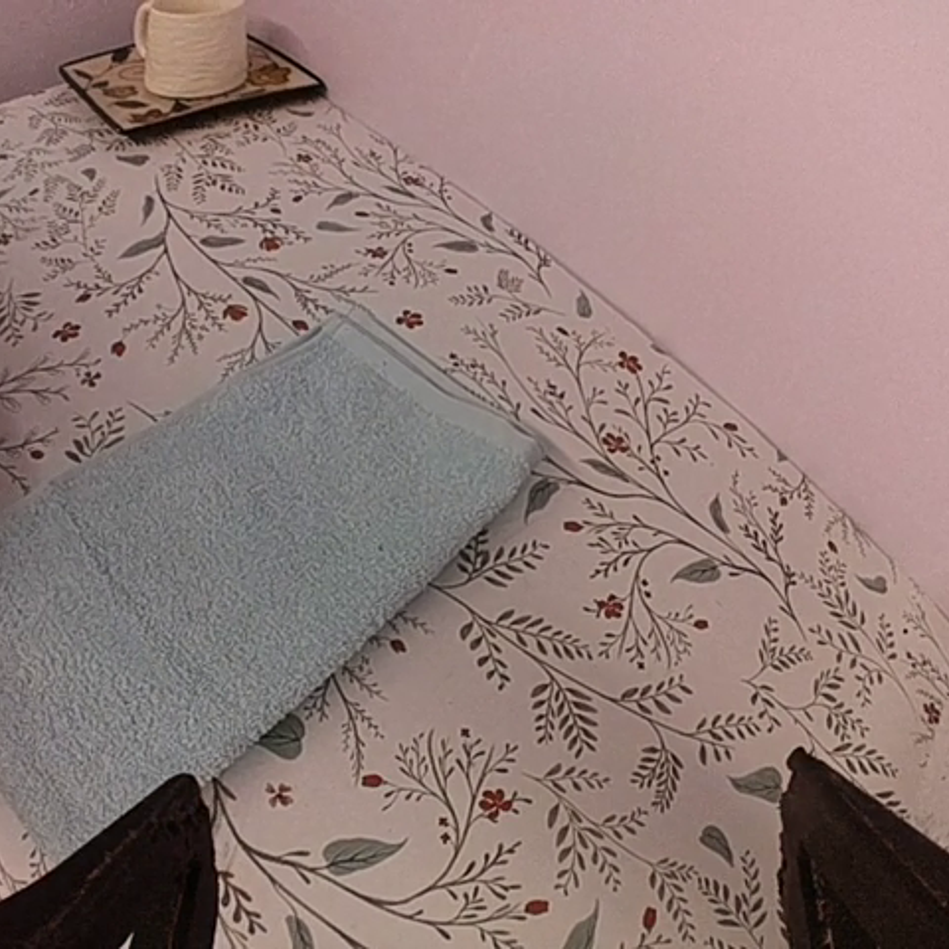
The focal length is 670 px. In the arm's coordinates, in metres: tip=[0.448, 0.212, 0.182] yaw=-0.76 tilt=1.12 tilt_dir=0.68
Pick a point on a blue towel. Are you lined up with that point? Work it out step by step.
Blue towel: at (137, 617)
Where the gripper would land, going straight down: (387, 875)
Offset right in the picture ≈ -0.111 m
Offset up in the picture ≈ 0.091 m
Picture right, in the arm's axes = (cos(yaw), sin(yaw)) = (cos(-0.76), sin(-0.76)) = (0.725, -0.689)
Picture up, in the arm's axes = (-sin(yaw), cos(yaw)) = (0.689, 0.725)
Move = offset right × picture right + offset up × picture up = -0.111 × (0.725, -0.689) + 0.091 × (0.689, 0.725) = (-0.018, 0.142) m
New position = tip + move = (0.448, 0.212) + (-0.018, 0.142) = (0.430, 0.354) m
Distance to move = √((-0.018)² + 0.142²) = 0.143 m
Lined up (within 0.02 m)? 0.143 ≥ 0.02, so no
